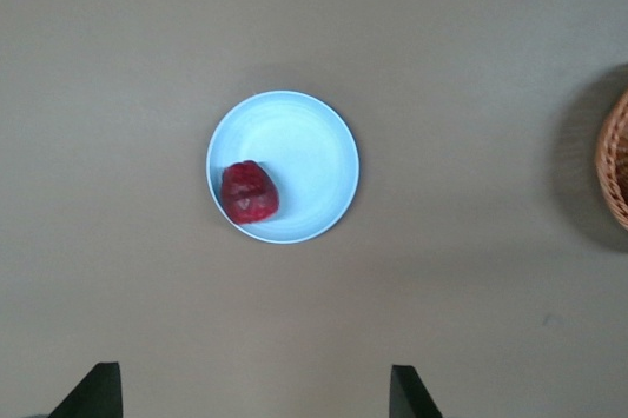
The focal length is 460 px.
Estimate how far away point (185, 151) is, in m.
0.625
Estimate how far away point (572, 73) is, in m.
0.578
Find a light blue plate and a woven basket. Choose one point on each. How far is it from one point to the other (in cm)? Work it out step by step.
Light blue plate: at (286, 131), depth: about 60.8 cm
Woven basket: at (627, 144), depth: about 56.2 cm
Difference in the image plane: about 42.3 cm
Depth difference = 60.8 - 56.2 = 4.6 cm
Straight-line distance = sqrt(difference in the image plane^2 + depth difference^2) = sqrt(42.3^2 + 4.6^2) = 42.5 cm
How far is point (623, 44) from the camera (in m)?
0.569
